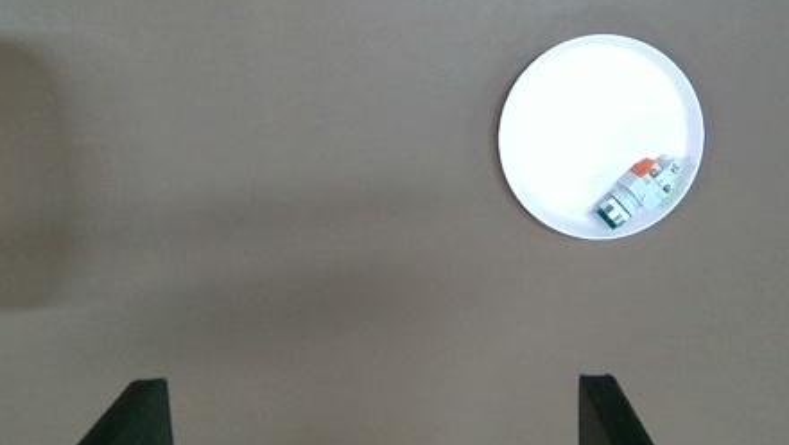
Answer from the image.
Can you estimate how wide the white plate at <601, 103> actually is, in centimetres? 18.4 cm
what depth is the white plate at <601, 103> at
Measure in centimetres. 63.0 cm
